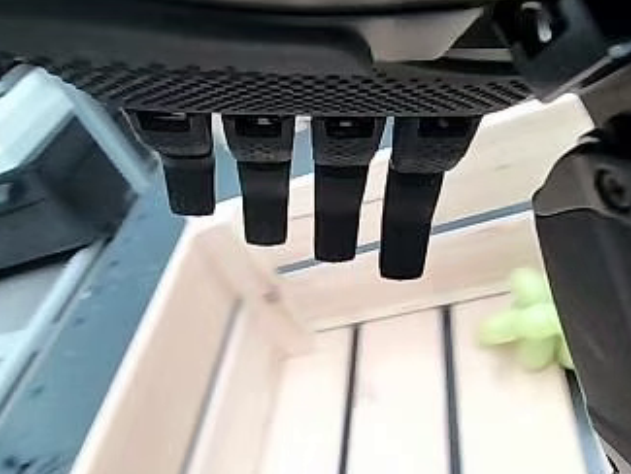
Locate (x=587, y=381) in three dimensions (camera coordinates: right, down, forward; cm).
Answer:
(3.7, 2.0, 8.0)

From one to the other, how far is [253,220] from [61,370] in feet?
1.596

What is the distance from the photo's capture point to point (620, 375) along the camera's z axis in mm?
71

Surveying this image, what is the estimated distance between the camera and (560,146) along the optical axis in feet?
1.101

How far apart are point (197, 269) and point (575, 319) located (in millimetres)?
325

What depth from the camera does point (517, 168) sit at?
0.346 metres

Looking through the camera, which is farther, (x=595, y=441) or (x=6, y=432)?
(x=6, y=432)

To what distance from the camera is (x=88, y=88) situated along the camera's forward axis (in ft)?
0.260

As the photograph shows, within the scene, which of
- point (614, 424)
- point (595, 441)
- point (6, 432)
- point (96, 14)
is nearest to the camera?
point (96, 14)

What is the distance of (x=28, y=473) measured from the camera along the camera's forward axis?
1.501 feet

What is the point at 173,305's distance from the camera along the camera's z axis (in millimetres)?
353

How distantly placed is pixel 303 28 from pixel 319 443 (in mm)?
351

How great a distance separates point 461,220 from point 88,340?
1.330ft

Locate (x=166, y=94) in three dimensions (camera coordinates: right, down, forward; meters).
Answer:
(-0.020, -0.019, 0.082)

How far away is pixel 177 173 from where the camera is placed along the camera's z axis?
0.513 ft

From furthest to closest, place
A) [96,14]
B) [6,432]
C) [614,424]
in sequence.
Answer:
[6,432] → [614,424] → [96,14]

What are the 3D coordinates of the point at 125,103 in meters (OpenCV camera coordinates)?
(-0.029, -0.020, 0.090)

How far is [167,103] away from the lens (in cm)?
8.7

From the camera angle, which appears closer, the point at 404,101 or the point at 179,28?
the point at 179,28

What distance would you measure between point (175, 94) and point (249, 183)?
0.251 ft

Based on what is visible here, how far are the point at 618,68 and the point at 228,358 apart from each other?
0.347m

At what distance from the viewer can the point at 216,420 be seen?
0.351m

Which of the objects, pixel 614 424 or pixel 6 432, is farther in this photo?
pixel 6 432
